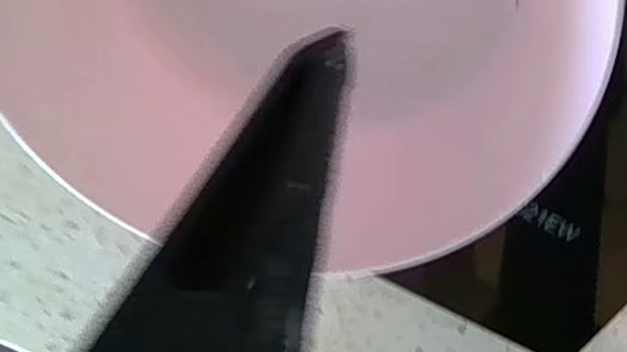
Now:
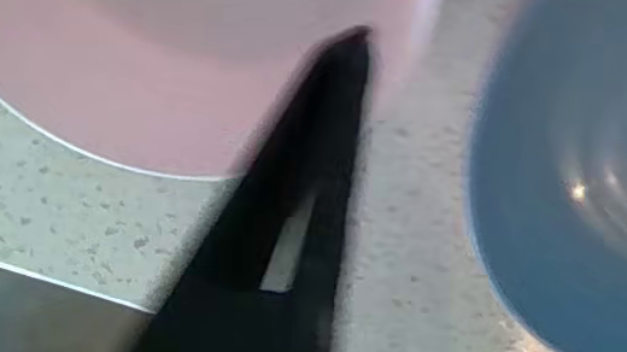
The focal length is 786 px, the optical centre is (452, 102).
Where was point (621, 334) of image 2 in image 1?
out of view
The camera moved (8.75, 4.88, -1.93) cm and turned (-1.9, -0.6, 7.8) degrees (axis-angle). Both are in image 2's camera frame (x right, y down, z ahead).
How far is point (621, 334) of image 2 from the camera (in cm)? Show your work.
In image 1: out of view, so can't triangulate
Depth ≈ 27.3 cm
